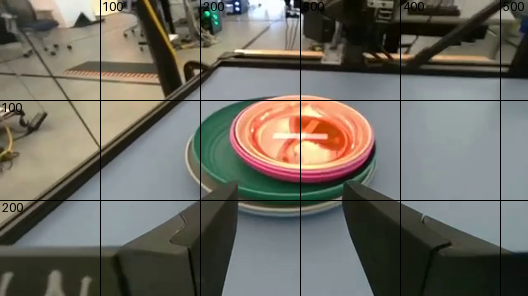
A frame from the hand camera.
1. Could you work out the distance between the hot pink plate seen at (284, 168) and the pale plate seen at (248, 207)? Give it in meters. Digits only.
0.062
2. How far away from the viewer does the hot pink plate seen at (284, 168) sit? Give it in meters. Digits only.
0.314
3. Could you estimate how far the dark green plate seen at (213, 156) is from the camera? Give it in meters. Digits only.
0.381
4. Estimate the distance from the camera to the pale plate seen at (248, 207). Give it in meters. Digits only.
0.298
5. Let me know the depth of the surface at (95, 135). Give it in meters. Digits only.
2.257
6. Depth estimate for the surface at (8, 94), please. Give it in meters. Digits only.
3.076
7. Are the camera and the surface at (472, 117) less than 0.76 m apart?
yes
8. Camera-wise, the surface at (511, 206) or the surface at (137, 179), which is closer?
surface at (511, 206)
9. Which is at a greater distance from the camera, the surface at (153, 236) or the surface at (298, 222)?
surface at (298, 222)
